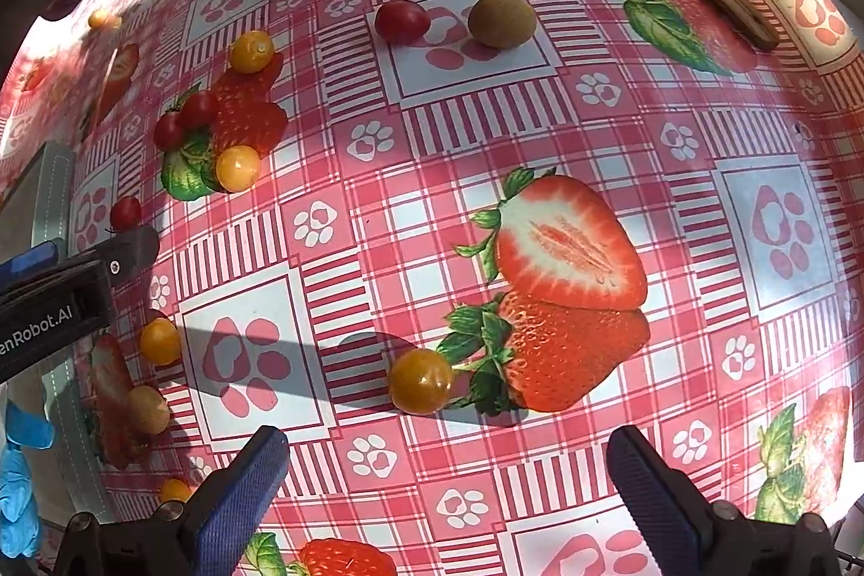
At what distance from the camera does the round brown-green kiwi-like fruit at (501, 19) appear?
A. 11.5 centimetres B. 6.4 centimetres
A
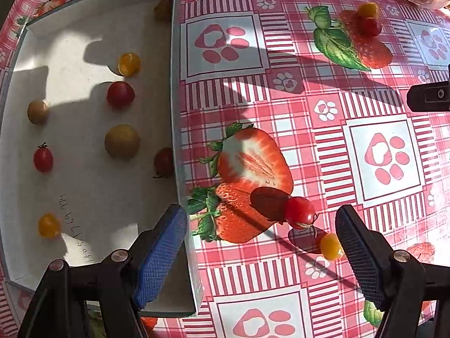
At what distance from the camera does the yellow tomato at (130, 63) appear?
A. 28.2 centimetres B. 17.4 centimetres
B
